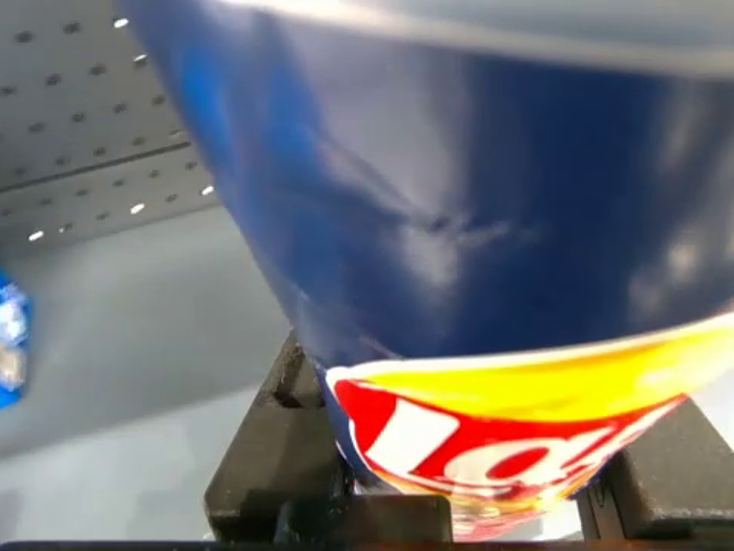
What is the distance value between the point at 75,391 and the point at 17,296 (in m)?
0.079

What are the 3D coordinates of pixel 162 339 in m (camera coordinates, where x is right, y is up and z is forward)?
(-0.122, -0.038, 0.314)

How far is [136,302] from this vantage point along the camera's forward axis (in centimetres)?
33.3

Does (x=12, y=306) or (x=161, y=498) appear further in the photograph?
(x=12, y=306)

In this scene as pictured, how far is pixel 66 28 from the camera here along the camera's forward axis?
0.301 m

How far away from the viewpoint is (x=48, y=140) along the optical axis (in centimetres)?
34.5

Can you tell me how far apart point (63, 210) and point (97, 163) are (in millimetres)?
47

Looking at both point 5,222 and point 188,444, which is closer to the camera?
point 188,444

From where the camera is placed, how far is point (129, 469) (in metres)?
0.267

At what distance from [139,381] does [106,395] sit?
0.061ft

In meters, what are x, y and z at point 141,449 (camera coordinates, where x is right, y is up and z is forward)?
(-0.118, -0.092, 0.273)

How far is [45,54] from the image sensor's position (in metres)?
0.308

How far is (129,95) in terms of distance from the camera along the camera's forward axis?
33.6 cm

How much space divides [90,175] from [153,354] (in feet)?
0.479

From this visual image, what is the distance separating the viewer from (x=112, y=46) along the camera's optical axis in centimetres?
31.3

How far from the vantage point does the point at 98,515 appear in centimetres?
25.5

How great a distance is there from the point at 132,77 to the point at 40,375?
18.9cm

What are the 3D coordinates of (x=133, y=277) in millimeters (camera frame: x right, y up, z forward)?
(-153, -2, 346)

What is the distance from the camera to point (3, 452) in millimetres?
280

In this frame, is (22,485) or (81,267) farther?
(81,267)

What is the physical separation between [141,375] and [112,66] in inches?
7.43
